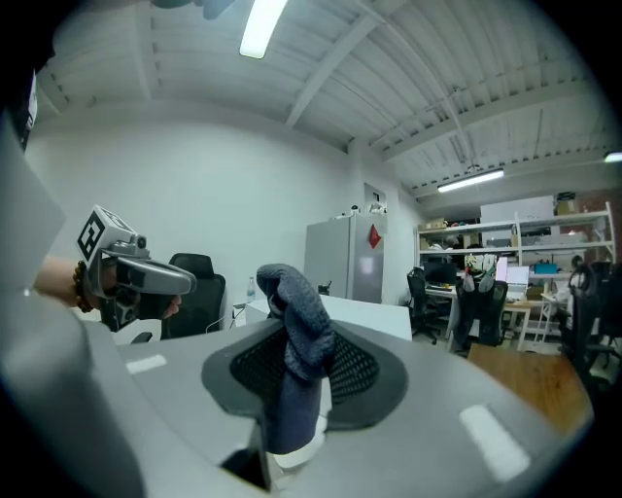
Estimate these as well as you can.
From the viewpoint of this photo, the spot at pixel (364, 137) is 69.1 in away.
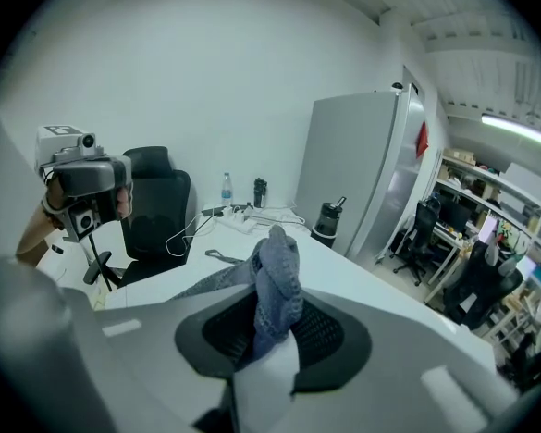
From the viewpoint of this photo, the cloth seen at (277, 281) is 3.0 in away.
